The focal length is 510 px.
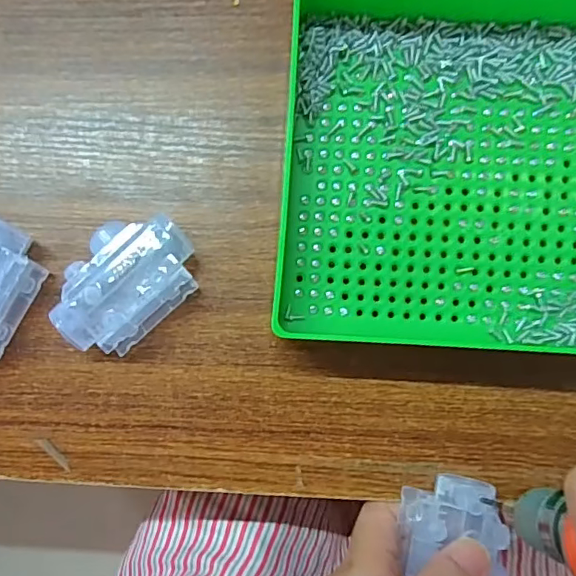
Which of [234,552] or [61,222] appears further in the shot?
[234,552]

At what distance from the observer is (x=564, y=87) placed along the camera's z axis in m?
0.255

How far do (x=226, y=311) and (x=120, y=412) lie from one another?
7.3cm

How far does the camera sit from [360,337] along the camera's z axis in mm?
242

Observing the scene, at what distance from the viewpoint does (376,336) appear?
0.243 m

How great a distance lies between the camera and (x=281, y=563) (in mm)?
341

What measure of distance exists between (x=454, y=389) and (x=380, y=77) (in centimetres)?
14.8

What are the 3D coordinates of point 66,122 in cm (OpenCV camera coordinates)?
(-10.9, -8.0, 25.1)

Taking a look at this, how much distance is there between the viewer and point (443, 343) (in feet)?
0.801

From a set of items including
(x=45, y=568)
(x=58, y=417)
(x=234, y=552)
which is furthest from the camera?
(x=45, y=568)

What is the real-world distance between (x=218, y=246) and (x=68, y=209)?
0.076 m

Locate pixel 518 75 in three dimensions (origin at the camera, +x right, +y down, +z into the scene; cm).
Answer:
(9.8, -9.1, 25.4)

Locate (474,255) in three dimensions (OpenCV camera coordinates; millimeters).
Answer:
(82, -13, 248)

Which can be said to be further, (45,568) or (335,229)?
(45,568)

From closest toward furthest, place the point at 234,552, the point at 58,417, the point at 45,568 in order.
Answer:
1. the point at 58,417
2. the point at 234,552
3. the point at 45,568

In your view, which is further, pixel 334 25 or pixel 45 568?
pixel 45 568

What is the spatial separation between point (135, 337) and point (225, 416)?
0.058 metres

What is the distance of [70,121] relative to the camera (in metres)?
0.251

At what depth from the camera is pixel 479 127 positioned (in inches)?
9.92

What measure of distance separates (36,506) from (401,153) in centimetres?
100.5

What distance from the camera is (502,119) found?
0.253 m

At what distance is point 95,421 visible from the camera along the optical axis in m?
0.238

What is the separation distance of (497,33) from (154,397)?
8.85 inches
